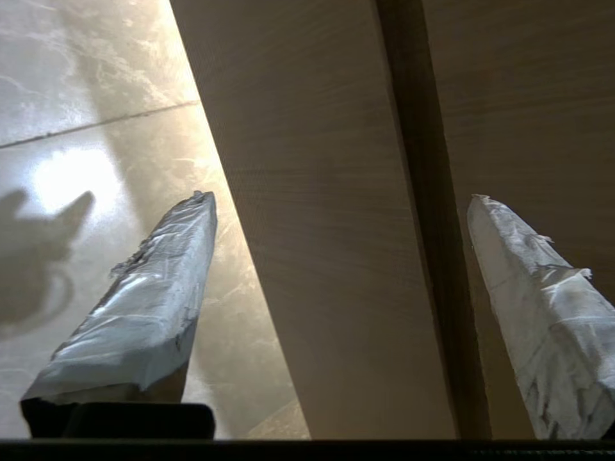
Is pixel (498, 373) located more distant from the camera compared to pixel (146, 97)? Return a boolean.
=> False
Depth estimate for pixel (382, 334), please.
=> 34.3 centimetres.
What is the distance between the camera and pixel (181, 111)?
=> 64.0 centimetres.
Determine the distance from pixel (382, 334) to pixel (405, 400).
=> 6.4 centimetres.
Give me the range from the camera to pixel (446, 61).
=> 20.1 centimetres.
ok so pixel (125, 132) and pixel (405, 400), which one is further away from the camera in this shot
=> Pixel (125, 132).
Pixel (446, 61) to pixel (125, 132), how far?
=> 51.9 centimetres.
